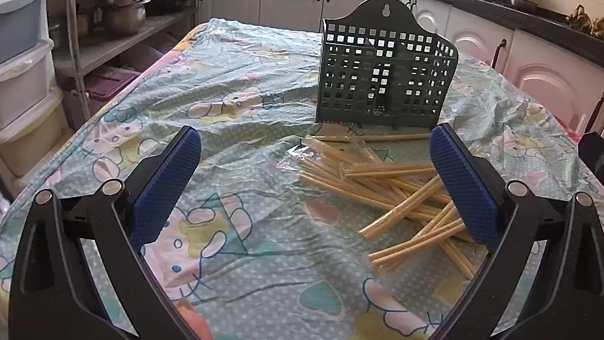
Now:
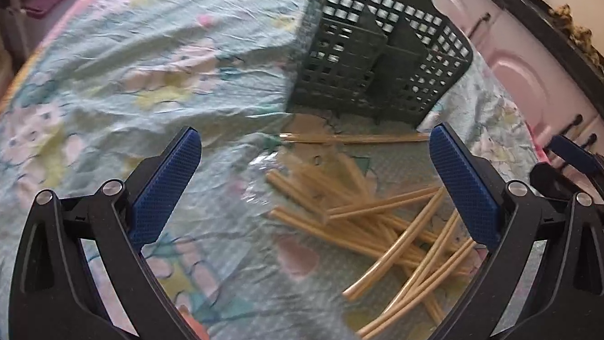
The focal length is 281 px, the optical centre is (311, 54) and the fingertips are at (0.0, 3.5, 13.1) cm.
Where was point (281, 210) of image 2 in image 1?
[307, 174]
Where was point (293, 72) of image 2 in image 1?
[318, 97]
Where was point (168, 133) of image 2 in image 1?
[222, 134]
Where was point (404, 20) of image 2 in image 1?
[400, 44]
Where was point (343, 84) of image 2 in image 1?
[357, 98]
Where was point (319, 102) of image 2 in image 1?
[341, 114]
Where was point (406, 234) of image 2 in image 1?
[418, 193]
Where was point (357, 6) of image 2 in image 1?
[358, 40]
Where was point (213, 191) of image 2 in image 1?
[254, 166]
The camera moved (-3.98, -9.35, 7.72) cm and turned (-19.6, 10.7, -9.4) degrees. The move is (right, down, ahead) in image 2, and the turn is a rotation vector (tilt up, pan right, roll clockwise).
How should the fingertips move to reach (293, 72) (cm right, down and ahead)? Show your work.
In image 1: (318, 97)
Lens distortion: small
With the camera's turn undone = (318, 97) rotated by (19.6, -10.7, 9.4) degrees = (265, -4)
Disparity in y = -4 − 72 = -76 px
Pixels from centre = -4 − 54 = -58 px
Depth = (focal length × move down − pixels from centre × move ahead) ÷ disparity = (281 × (-9.35) − (-58) × 7.72) ÷ (-76) = (-2627.35 − (-447.76)) ÷ (-76) = -2179.59 ÷ (-76) = 28.7 cm
Right of the camera = (x − centre x) × depth ÷ focal length = (293 − 311) × 28.7 ÷ 281 = -1.8 cm
Down from the camera = (y − centre y) × depth ÷ focal length = (72 − 54) × 28.7 ÷ 281 = 1.8 cm
From the fingertips = (right, down, depth) − fingertips = (-1.8, 1.8, 28.7) − (0.0, 3.5, 13.1) = (-1.8, -1.7, 15.6) cm
Between the fingers? no
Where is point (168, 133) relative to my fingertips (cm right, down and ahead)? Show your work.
In image 1: (222, 134)
Lens distortion: large, but it mostly cancels out here
With the camera's turn undone = (222, 134) rotated by (19.6, -10.7, 9.4) degrees = (159, 18)
Disparity in y = 18 − 133 = -115 px
Pixels from centre = 18 − 54 = -36 px
Depth = (focal length × move down − pixels from centre × move ahead) ÷ disparity = (281 × (-9.35) − (-36) × 7.72) ÷ (-115) = (-2627.35 − (-277.92)) ÷ (-115) = -2349.43 ÷ (-115) = 20.4 cm
Right of the camera ≈ -11.8 cm
Down from the camera ≈ 6.6 cm
From the fingertips = (right, down, depth) − fingertips = (-11.8, 6.6, 20.4) − (0.0, 3.5, 13.1) = (-11.8, 3.1, 7.3) cm
Between the fingers? no
